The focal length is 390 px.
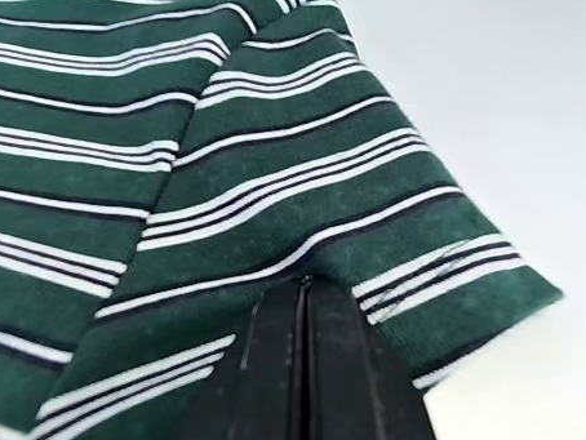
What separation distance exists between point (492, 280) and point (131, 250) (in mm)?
91

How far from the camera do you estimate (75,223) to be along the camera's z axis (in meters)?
0.11

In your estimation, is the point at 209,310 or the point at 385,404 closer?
the point at 385,404

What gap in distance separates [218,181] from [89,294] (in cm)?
4.4

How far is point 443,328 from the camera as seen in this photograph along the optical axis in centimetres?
8.5

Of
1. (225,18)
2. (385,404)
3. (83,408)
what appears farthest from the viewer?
(225,18)

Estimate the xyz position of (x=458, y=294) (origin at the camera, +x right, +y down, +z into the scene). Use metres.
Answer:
(0.039, 0.017, 0.088)

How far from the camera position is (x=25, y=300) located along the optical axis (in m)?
0.10

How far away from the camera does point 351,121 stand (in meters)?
0.12

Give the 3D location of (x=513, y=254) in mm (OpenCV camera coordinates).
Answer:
(54, 8, 92)

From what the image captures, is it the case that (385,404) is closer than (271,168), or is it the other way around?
(385,404)

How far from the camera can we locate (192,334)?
0.308 ft

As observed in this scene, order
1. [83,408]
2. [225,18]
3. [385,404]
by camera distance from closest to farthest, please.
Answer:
[385,404] < [83,408] < [225,18]

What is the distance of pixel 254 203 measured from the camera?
0.11 metres

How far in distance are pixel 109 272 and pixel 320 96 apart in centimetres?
8.0

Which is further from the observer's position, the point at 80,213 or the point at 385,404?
the point at 80,213

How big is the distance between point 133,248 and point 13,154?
53 mm

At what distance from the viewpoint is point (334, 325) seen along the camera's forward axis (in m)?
0.07

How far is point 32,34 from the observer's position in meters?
0.15

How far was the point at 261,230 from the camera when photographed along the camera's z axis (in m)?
0.10

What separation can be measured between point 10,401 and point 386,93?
130 millimetres

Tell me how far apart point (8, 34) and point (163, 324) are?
13.4 centimetres

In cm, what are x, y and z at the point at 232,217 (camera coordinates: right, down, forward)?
(-1.6, -0.1, 10.8)
